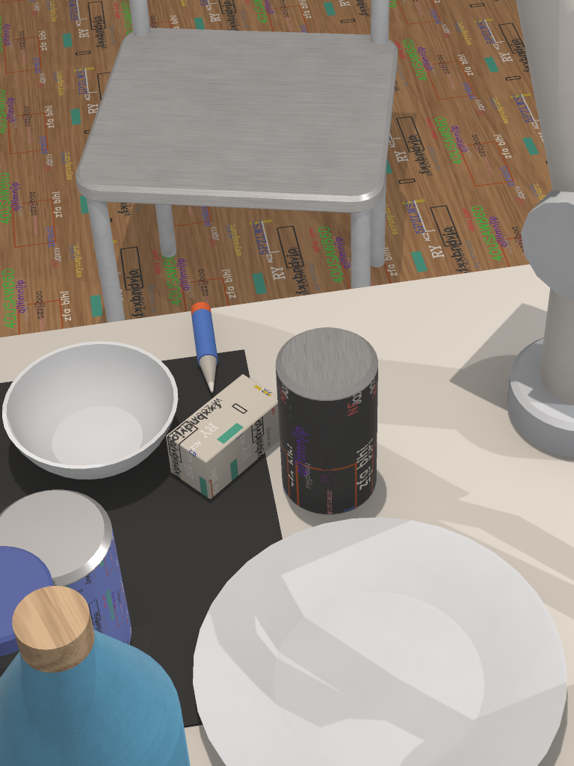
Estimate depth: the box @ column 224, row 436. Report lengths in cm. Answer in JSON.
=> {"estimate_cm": 98.7}
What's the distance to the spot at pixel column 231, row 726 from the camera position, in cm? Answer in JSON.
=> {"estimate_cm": 85.6}
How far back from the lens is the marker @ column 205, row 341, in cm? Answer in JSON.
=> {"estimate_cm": 108.8}
